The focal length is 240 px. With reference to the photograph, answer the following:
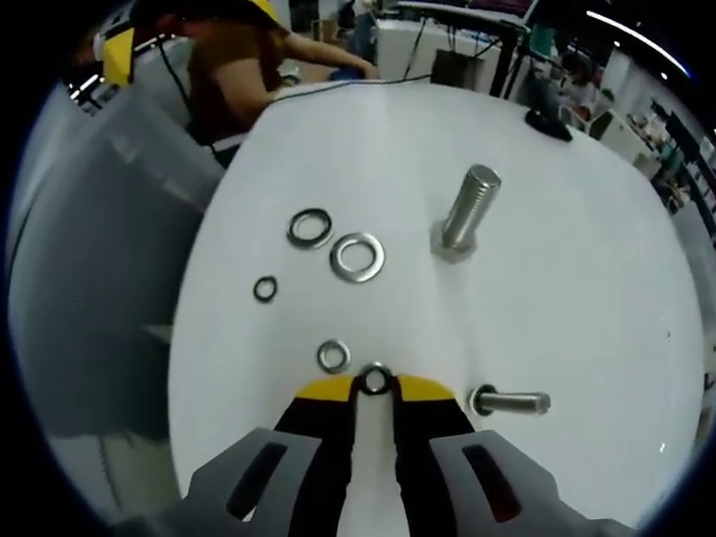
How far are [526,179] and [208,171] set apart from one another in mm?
341

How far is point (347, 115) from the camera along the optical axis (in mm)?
246

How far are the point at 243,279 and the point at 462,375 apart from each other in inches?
6.17

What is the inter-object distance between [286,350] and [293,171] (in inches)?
6.20

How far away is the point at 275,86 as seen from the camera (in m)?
0.477

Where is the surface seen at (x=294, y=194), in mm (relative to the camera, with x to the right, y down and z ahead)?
(-59, -66, 185)

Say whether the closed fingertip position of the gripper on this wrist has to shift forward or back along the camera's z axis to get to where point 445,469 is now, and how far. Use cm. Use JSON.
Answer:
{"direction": "back", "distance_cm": 8.3}

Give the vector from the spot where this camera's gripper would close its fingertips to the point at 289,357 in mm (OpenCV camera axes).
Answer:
(-49, -12, 3)

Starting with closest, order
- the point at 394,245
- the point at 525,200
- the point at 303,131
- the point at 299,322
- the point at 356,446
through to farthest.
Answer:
the point at 356,446
the point at 299,322
the point at 394,245
the point at 525,200
the point at 303,131

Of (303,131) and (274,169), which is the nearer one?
(274,169)

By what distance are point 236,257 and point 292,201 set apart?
6.4 cm

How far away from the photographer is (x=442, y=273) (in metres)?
0.151

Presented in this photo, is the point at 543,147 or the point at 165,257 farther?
the point at 543,147

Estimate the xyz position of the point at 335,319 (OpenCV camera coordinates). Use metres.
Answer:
(-0.018, 0.028, 0.139)

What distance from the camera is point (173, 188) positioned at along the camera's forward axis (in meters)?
0.159

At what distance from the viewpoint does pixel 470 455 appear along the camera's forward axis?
0.047 metres

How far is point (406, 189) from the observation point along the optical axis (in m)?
0.185

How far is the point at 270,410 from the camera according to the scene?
0.374 ft

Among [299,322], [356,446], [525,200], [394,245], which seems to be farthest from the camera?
[525,200]

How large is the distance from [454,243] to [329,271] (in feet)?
0.272

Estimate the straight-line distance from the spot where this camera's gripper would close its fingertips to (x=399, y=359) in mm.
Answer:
20

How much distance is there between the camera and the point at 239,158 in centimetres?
21.7

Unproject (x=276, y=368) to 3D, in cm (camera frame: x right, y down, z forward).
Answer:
(-5.2, 5.7, 12.6)

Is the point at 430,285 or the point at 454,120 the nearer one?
the point at 430,285

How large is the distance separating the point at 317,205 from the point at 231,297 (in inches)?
3.76

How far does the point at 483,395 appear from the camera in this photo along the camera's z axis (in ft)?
0.351

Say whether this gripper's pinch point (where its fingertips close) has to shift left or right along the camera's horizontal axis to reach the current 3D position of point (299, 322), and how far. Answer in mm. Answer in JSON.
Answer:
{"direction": "left", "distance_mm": 44}
